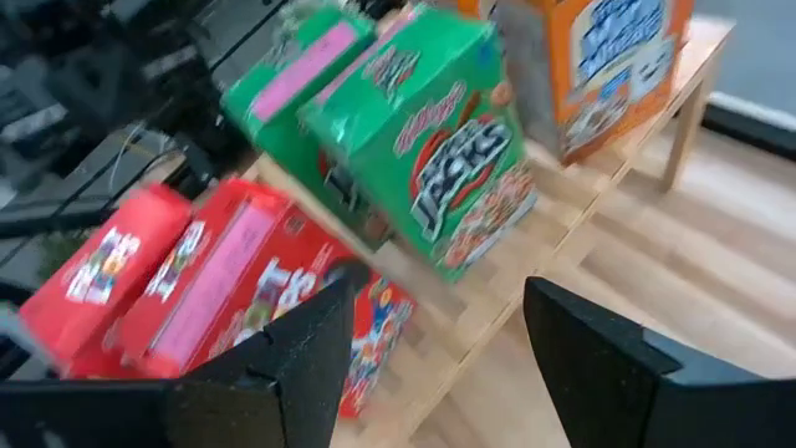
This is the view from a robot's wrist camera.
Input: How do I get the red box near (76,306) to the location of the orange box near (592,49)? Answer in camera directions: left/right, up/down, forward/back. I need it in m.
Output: right: 0.204 m, then up: 0.107 m, then forward: 0.026 m
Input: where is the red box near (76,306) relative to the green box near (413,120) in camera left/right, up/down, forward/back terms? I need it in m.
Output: left: 0.126 m, then down: 0.069 m, then forward: 0.001 m
